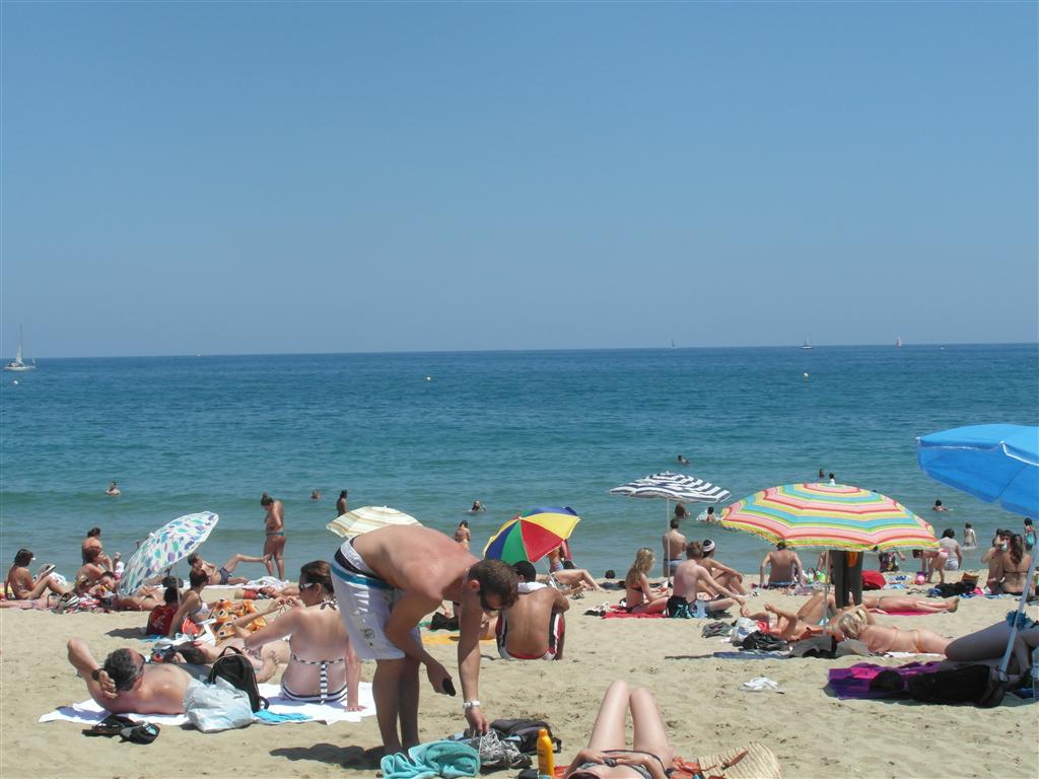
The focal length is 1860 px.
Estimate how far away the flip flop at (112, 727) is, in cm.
1060.0
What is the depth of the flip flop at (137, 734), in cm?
925.0
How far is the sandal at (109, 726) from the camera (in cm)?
1060.0
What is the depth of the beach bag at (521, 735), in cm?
865.0
